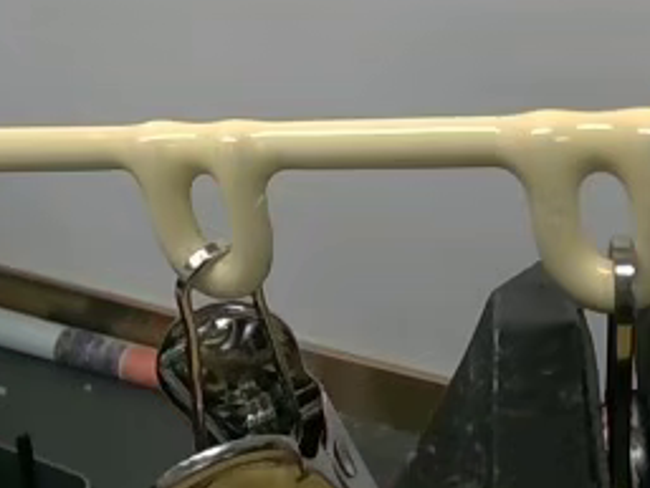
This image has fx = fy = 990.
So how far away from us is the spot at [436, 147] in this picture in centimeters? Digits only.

8.8

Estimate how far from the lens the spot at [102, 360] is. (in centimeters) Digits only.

124.2

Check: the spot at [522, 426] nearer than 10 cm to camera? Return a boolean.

True

